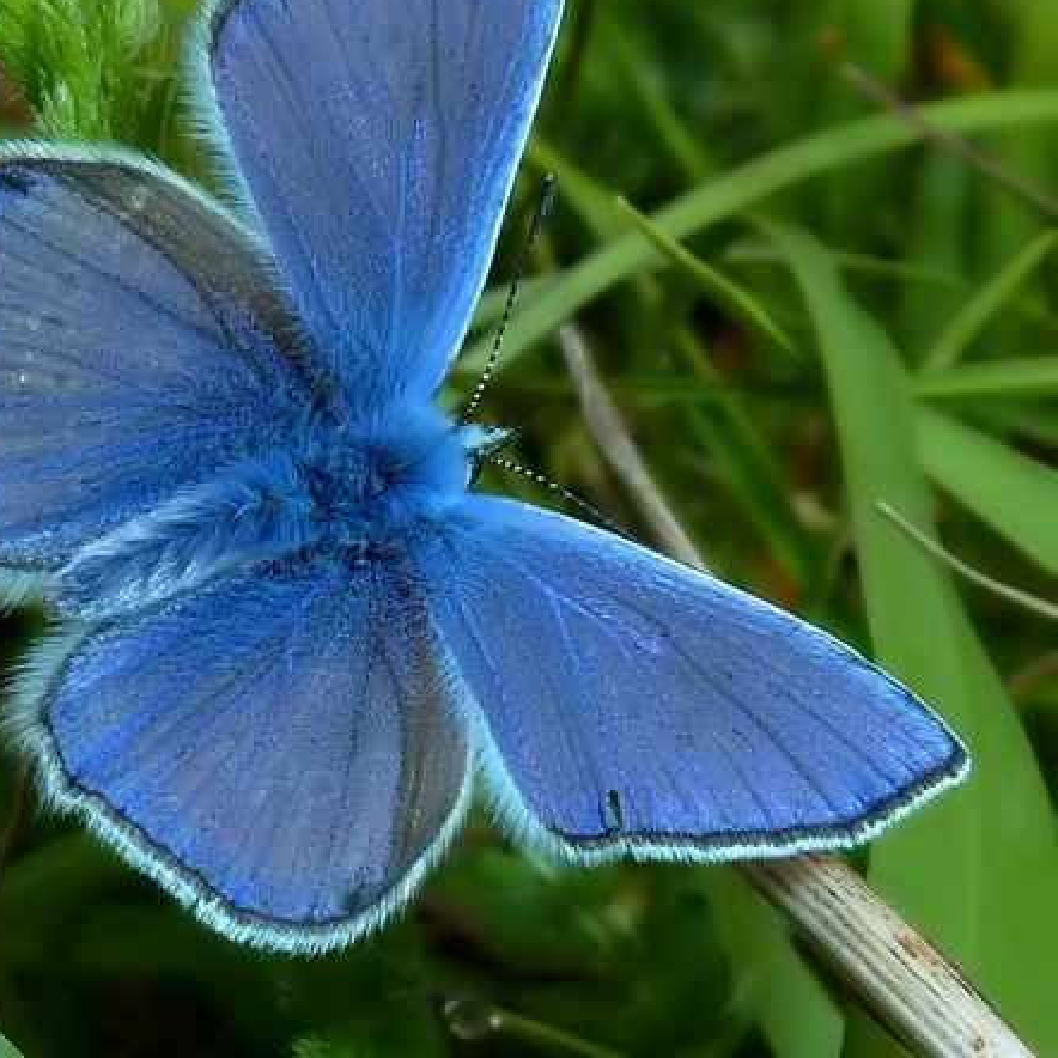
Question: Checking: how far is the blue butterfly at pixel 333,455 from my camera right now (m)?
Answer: Roughly 0.074 m

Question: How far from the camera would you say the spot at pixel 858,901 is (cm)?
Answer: Roughly 6.5 cm

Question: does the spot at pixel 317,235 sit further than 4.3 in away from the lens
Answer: No

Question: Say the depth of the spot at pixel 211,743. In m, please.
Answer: Roughly 0.067 m

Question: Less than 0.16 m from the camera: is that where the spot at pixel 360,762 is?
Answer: Yes

